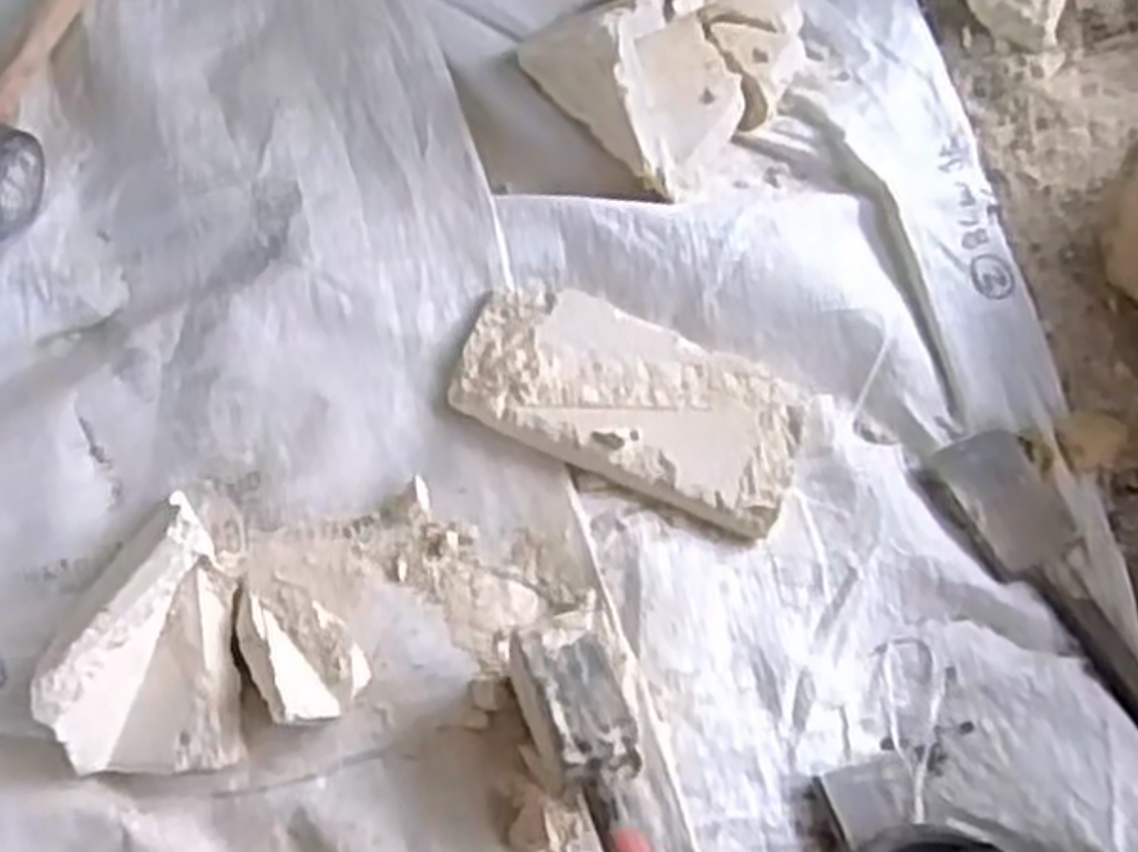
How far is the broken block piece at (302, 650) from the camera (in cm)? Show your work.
Endpoints: (282, 579), (282, 724)
True size ≈ 7.6 cm
Apparent size = 724 - 579 = 145 px
Focal length ≈ 1250 px
Depth = focal length · true size / apparent size = 1250 · 7.6 / 145 = 65.5 cm
